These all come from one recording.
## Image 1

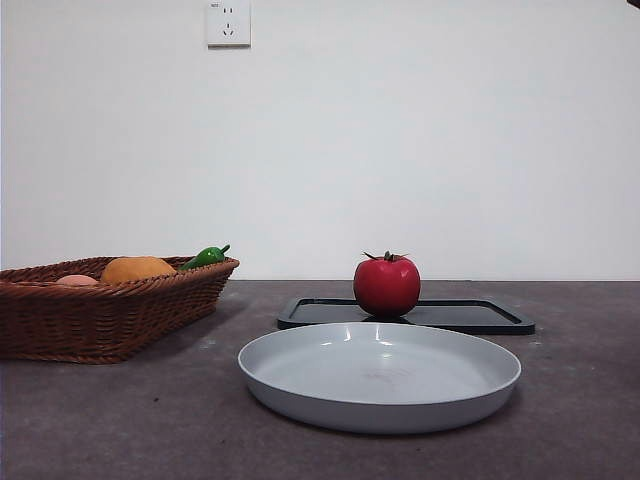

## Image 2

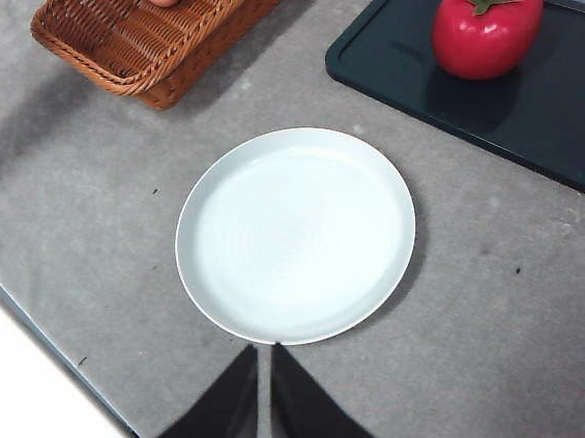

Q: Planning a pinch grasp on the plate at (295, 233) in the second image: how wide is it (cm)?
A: 18.5
